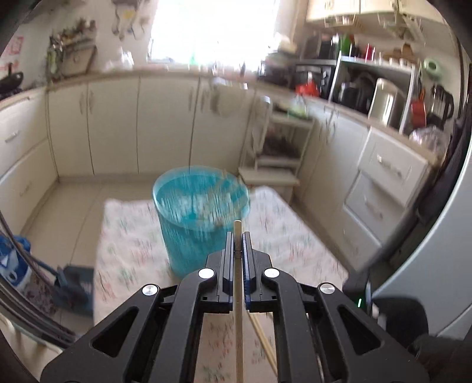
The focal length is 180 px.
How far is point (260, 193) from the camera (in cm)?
56.2
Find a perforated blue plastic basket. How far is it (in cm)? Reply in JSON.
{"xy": [201, 212], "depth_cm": 32.5}
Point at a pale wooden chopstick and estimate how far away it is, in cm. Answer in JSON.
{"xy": [237, 295], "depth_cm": 10.8}
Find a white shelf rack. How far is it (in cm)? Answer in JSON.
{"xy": [278, 161], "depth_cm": 114.1}
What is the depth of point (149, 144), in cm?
109.2
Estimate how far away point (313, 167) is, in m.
1.131
